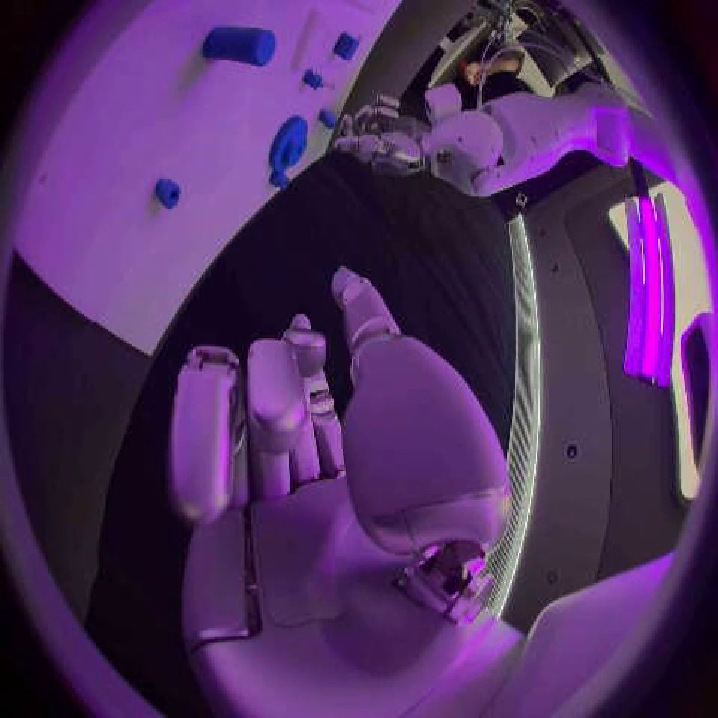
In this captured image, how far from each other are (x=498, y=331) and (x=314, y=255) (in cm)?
134.7

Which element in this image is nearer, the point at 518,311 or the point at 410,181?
the point at 410,181

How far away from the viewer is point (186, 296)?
0.19m

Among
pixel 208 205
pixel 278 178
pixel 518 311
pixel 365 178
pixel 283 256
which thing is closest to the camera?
pixel 208 205

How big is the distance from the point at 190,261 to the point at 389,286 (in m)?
0.72

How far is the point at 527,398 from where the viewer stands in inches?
47.80

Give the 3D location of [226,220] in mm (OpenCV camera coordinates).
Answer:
(-153, -131, 189)

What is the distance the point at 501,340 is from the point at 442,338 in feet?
2.49

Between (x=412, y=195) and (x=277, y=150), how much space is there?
3.352 ft

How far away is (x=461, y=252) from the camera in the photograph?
3.629 ft

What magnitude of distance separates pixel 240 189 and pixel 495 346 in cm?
151.9

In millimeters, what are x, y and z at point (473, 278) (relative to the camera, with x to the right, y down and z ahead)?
(781, -412, 1137)

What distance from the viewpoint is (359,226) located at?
0.75m

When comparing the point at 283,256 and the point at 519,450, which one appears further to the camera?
the point at 519,450

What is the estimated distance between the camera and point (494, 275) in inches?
52.15

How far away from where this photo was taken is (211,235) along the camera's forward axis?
17.7cm

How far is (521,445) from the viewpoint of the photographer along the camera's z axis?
113.8 centimetres

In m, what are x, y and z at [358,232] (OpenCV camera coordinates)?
(0.016, -0.403, 0.747)

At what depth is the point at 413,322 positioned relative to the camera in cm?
83.6

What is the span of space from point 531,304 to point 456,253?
3.455 feet

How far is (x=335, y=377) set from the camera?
65.7cm

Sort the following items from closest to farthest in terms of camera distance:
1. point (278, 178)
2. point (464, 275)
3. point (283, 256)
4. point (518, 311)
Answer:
point (278, 178) < point (283, 256) < point (464, 275) < point (518, 311)
